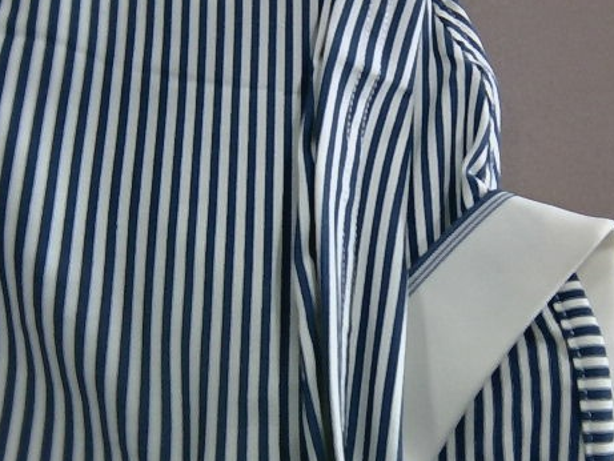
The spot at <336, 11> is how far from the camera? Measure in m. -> 0.223 metres.
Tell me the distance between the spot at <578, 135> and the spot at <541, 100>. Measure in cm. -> 2.0 centimetres.
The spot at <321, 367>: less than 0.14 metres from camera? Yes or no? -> No.
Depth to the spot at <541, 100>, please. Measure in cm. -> 23.6 centimetres.
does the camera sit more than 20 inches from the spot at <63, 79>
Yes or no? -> No.
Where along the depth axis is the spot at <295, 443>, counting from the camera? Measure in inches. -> 7.2 inches.
